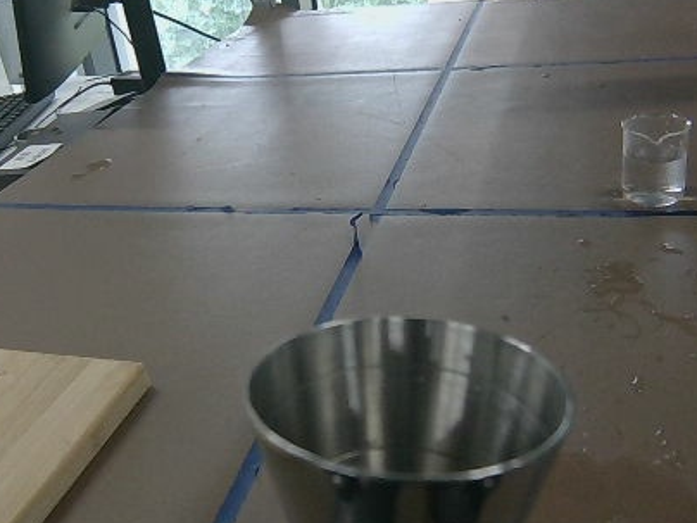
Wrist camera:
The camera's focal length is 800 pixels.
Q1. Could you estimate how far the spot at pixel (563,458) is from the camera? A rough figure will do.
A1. 40 centimetres or so.

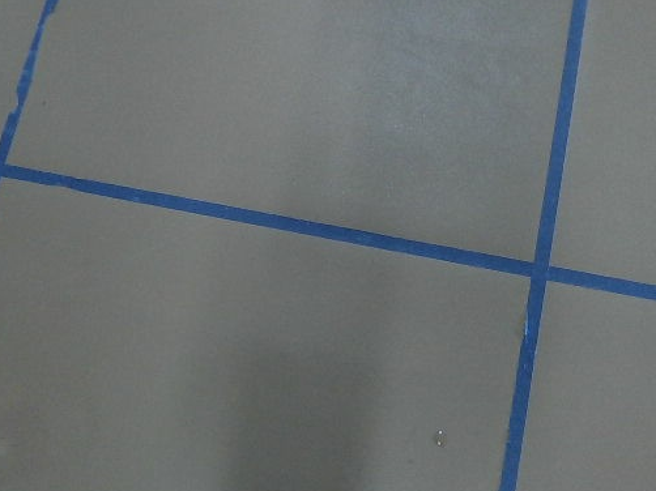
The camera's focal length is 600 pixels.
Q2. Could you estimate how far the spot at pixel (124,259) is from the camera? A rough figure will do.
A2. 43 centimetres or so.

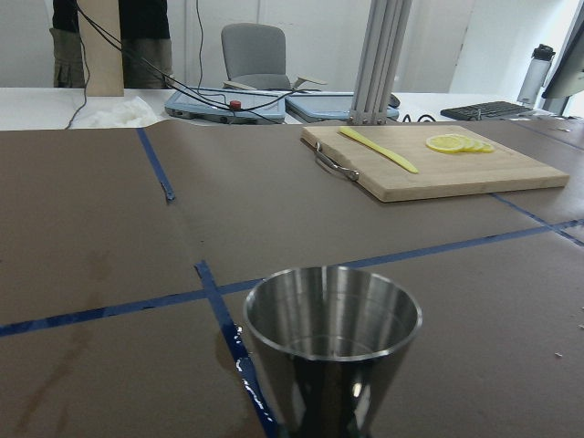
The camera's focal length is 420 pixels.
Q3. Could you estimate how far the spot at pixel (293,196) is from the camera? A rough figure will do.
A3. 48 centimetres or so.

